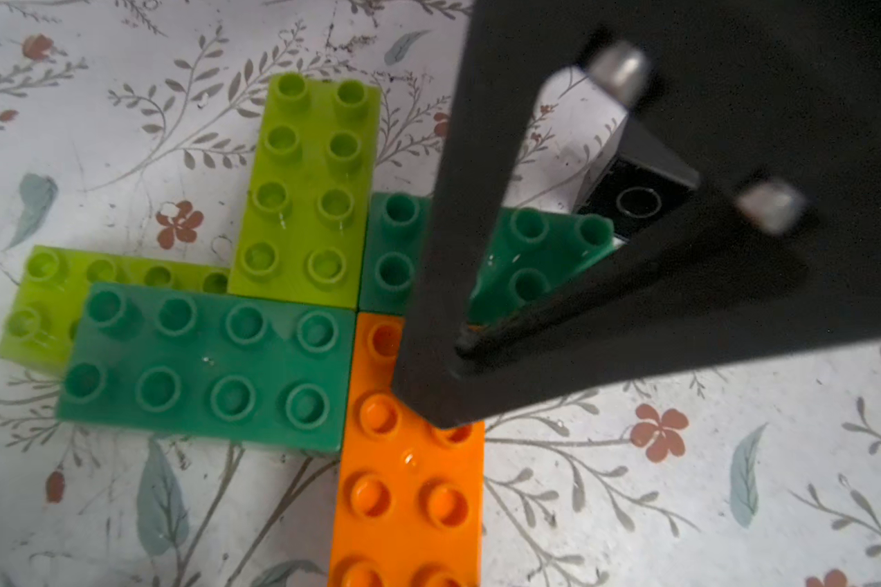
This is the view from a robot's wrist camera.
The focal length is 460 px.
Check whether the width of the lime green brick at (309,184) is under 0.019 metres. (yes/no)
no
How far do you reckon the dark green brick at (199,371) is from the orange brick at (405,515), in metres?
0.055 metres
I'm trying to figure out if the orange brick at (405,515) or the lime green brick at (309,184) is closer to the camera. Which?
the orange brick
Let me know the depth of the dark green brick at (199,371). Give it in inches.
4.2 inches
